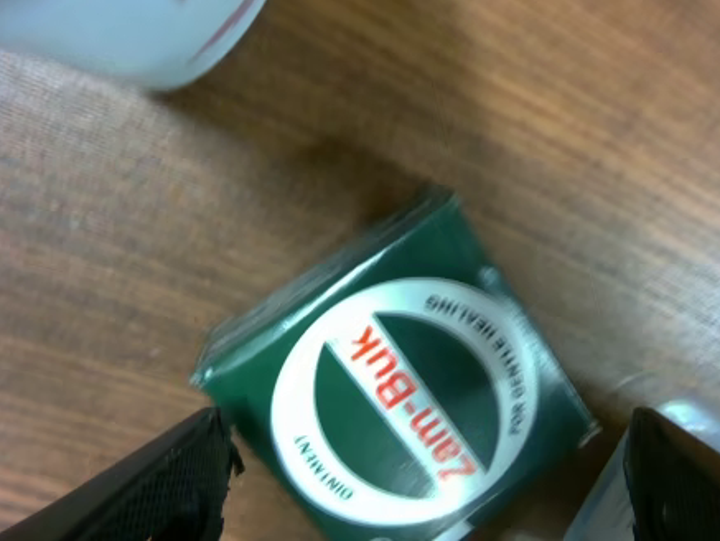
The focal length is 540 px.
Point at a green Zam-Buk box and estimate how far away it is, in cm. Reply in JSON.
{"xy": [386, 381], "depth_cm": 9.8}
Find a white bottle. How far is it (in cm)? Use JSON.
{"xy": [140, 27], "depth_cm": 6.9}
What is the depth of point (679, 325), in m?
0.15
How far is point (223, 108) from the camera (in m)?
0.12
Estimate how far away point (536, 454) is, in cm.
10.8
